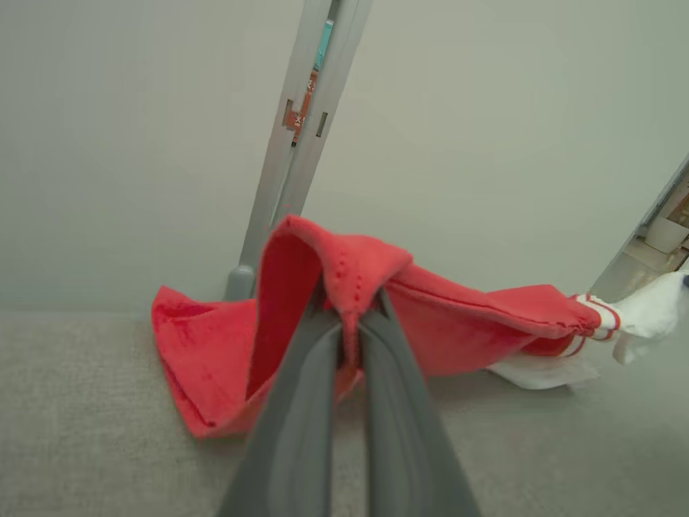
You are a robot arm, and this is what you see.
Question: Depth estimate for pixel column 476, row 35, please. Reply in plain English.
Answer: It's about 20.0 inches away.

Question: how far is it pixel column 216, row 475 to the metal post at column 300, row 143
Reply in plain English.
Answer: It comes to 16.8 inches.

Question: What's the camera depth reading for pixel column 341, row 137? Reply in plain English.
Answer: 20.2 inches or so.

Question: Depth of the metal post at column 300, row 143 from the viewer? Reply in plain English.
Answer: 19.5 inches.

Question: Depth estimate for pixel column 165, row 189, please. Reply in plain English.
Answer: It's 17.9 inches away.

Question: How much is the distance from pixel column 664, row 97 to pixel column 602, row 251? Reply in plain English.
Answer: That's roughly 16.2 inches.

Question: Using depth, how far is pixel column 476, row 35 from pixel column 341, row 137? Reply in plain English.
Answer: About 9.9 inches, straight-line.

